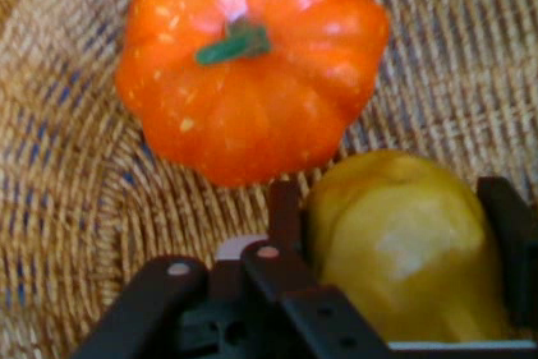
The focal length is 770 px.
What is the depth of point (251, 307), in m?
0.13
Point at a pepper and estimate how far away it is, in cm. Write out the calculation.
Position in the image: (400, 234)
Edge pixels: (310, 254), (494, 241)
Apparent size = sqrt((494 - 310)^2 + (254 - 241)^2) = 184 px
Physical size ≈ 3.7 cm
Depth = focal length * physical size / apparent size = 770 * 3.7 / 184 = 15.5 cm
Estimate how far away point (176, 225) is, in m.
0.26
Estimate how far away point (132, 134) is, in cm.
26.4
